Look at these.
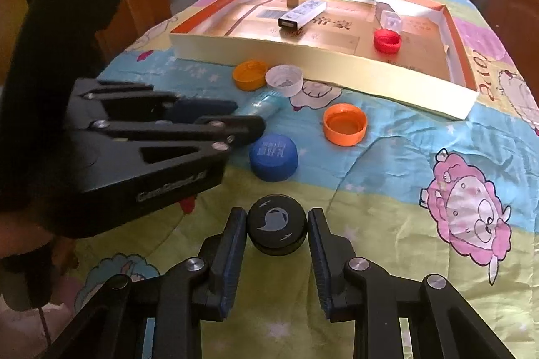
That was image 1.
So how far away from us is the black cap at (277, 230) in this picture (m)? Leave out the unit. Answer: 0.115
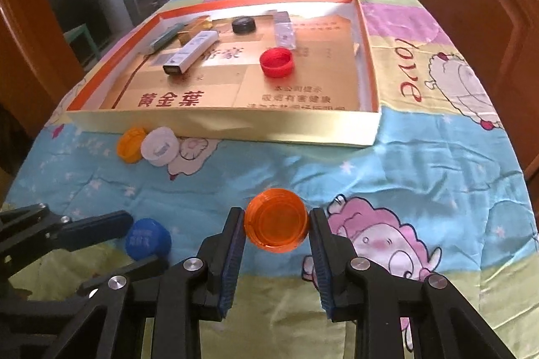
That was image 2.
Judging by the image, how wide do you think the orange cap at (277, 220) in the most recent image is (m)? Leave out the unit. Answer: 0.030
